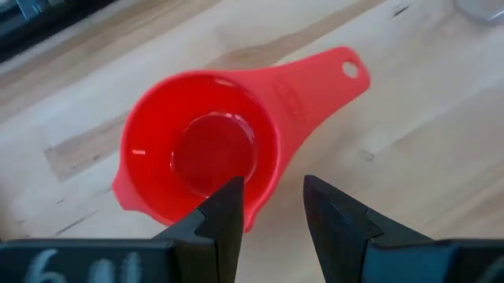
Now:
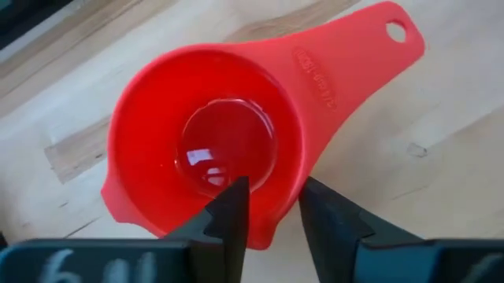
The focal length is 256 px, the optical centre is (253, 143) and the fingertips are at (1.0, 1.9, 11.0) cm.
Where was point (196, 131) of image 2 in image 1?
[190, 139]
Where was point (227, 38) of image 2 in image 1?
[212, 61]
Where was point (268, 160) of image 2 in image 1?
[248, 162]
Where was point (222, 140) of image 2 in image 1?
[212, 147]
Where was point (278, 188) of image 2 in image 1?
[257, 184]
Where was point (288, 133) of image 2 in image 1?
[266, 141]
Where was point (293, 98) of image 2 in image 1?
[271, 115]
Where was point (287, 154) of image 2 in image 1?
[264, 156]
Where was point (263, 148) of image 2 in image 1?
[245, 153]
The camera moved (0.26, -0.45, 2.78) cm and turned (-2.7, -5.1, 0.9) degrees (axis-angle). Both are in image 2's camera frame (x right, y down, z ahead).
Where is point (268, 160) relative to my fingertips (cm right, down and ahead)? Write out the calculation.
Same point in image 1: (248, 162)
Lens distortion: small
Corrected for the turn = (248, 162) rotated by (2.7, 5.1, -0.9) degrees = (271, 150)
Shift in y = 150 - 160 = -10 px
Pixels from centre = 150 - 143 = 7 px
Depth = (focal length × move down - pixels from centre × move ahead) / shift = (256 × (-0.45) - 7 × 2.78) / (-10) = (-115.2 - 19.46) / (-10) = -134.66 / (-10) = 13.5 cm
Right of the camera = (x - centre x) × depth / focal length = (268 - 253) × 13.5 / 256 = 0.8 cm
Down from the camera = (y - centre y) × depth / focal length = (160 - 143) × 13.5 / 256 = 0.9 cm
From the fingertips = (right, down, depth) - fingertips = (0.8, 0.9, 13.5) - (1.0, 1.9, 11.0) = (-0.2, -1.0, 2.5) cm
Is that point where the fingertips would close? no
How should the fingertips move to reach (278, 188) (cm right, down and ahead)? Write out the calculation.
Same point in image 1: (257, 184)
Lens distortion: small
Corrected for the turn = (257, 184) rotated by (2.7, 5.1, -0.9) degrees = (280, 172)
Shift in y = 172 - 188 = -16 px
Pixels from centre = 172 - 143 = 29 px
Depth = (focal length × move down - pixels from centre × move ahead) / shift = (256 × (-0.45) - 29 × 2.78) / (-16) = (-115.2 - 80.62) / (-16) = -195.82 / (-16) = 12.2 cm
Right of the camera = (x - centre x) × depth / focal length = (278 - 253) × 12.2 / 256 = 1.2 cm
Down from the camera = (y - centre y) × depth / focal length = (188 - 143) × 12.2 / 256 = 2.1 cm
From the fingertips = (right, down, depth) - fingertips = (1.2, 2.1, 12.2) - (1.0, 1.9, 11.0) = (0.2, 0.2, 1.2) cm
Is that point where the fingertips would close? maybe
